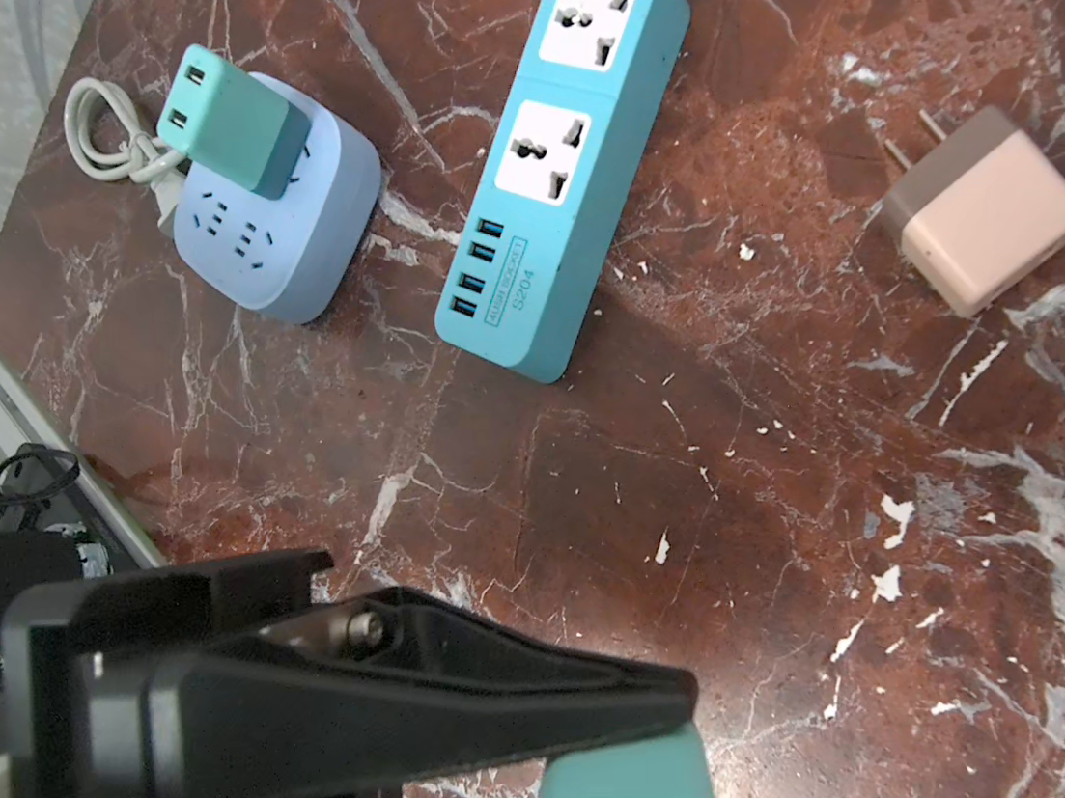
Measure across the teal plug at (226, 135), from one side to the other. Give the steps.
Physical size ~ 4.0 cm
Edge pixels: (209, 167), (257, 80)
Size in pixels = sqrt((257 - 209)**2 + (167 - 80)**2) = 99 px
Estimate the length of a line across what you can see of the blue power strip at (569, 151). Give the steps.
Physical size ~ 5.7 cm
Edge pixels: (498, 127), (634, 174)
Size in pixels = sqrt((634 - 498)**2 + (174 - 127)**2) = 144 px
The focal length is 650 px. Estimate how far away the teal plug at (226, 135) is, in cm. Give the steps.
Distance = focal length * physical size / size in pixels = 650 * 4.0 / 99 = 26.3 cm
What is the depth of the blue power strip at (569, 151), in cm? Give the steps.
Distance = focal length * physical size / size in pixels = 650 * 5.7 / 144 = 25.7 cm
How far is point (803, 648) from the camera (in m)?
0.238
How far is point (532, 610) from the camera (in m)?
0.281
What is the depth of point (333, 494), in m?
0.328
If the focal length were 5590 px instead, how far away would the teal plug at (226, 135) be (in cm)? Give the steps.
Distance = focal length * physical size / size in pixels = 5590 * 4.0 / 99 = 225.9 cm
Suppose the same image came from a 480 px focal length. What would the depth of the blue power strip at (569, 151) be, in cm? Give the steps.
Distance = focal length * physical size / size in pixels = 480 * 5.7 / 144 = 19.0 cm
